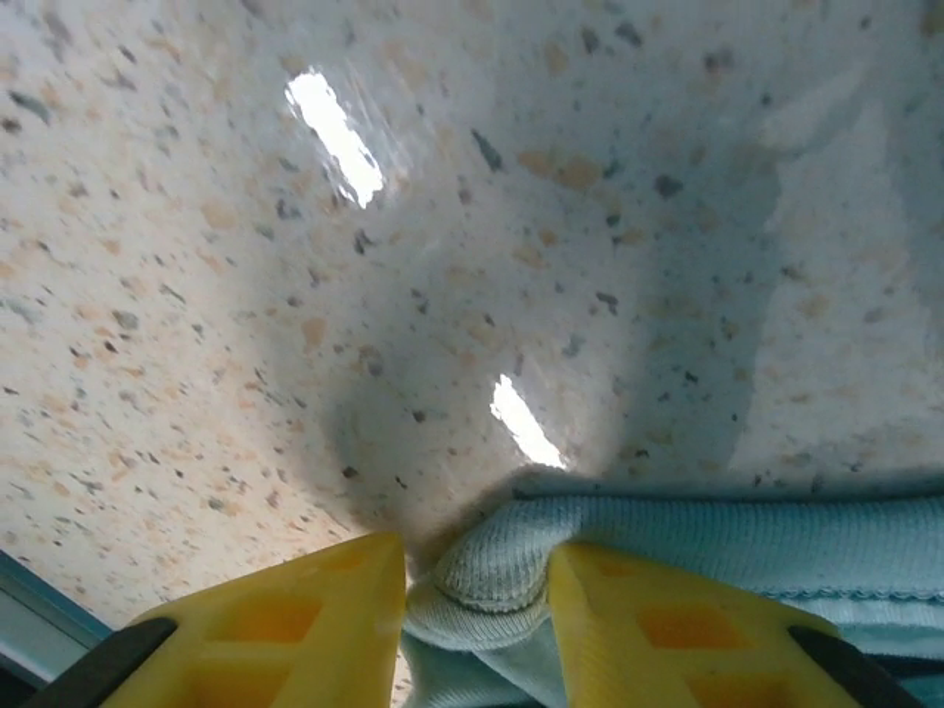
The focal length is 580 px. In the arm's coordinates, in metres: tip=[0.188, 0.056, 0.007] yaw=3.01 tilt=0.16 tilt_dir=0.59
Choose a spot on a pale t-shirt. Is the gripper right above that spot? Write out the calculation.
Pale t-shirt: pixel (487, 568)
Spot straight below the gripper: (479, 564)
Error right in the image ≈ 0.002 m
Error up in the image ≈ 0.005 m
Image right, in the arm's axes = (cos(yaw), sin(yaw)) = (cos(3.01), sin(3.01)) = (-0.991, 0.131)
Image up, in the arm's axes = (-sin(yaw), cos(yaw)) = (-0.131, -0.991)
Move = error right * image right + error up * image up = 0.002 * (-0.991, 0.131) + 0.005 * (-0.131, -0.991) = (-0.003, -0.005) m
Goal = tip + move = (0.188, 0.056) + (-0.003, -0.005) = (0.185, 0.051) m
Distance to move = sqrt((-0.003)^2 + (-0.005)^2) = 0.006 m
Lined up (within 0.02 m)? 0.006 < 0.02, so yes
